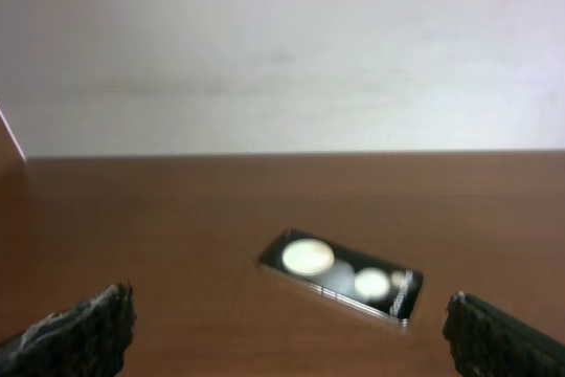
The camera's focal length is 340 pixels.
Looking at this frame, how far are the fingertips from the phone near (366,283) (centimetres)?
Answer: 27.0 centimetres in a straight line.
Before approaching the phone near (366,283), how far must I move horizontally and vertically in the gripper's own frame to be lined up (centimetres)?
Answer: Shift 7.2 centimetres right and 16.7 centimetres down.
